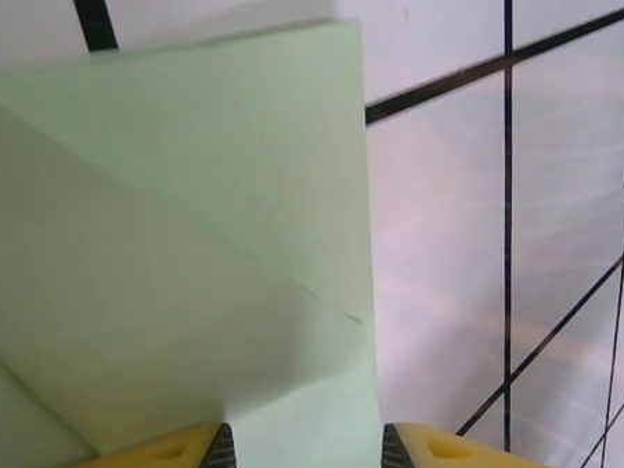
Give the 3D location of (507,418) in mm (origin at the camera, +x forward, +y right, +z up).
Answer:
(182, 65, -62)

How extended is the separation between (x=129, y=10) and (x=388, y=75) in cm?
5.3

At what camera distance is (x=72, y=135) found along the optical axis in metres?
0.067

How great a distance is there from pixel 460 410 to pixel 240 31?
0.122 meters

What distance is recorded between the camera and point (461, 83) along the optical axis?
0.404 feet

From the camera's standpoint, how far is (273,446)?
0.336ft

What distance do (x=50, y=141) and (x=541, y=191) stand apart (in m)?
0.140

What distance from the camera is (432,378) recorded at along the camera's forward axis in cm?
14.1

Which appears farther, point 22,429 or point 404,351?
point 404,351

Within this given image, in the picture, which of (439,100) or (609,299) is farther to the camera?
(609,299)

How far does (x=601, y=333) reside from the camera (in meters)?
0.235

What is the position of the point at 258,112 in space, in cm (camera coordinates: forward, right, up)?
(8.6, -0.8, 1.9)

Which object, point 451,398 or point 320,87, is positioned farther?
point 451,398

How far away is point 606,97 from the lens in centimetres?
18.5

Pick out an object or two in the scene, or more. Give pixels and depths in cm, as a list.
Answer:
- paper [175,258]: 8.0 cm

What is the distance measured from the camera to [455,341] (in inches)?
5.72

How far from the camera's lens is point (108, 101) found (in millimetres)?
69
